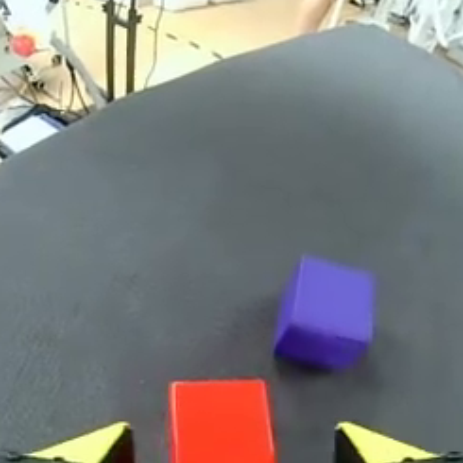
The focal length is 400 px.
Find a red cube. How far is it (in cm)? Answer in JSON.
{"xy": [222, 433], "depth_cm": 10.8}
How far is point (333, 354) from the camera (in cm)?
14.5
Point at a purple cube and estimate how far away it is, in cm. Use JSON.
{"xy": [325, 320], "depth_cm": 13.5}
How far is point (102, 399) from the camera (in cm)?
13.4
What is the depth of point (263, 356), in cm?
15.5
